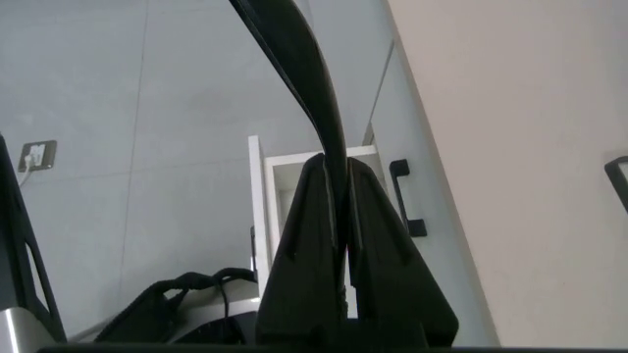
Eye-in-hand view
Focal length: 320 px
Report the depth difference of pixel (x=213, y=34) with respect to pixel (x=147, y=190). Use centimetres. Number only.
23.7
In this picture, how far from the camera is pixel (x=455, y=115) (centimetres)? Number only.
30.0
Camera-to-pixel (x=152, y=175) range (centimetres)? Number only.
109.7
Which of pixel (x=268, y=180) or pixel (x=93, y=69) is the shorter distance from the camera?
pixel (x=268, y=180)
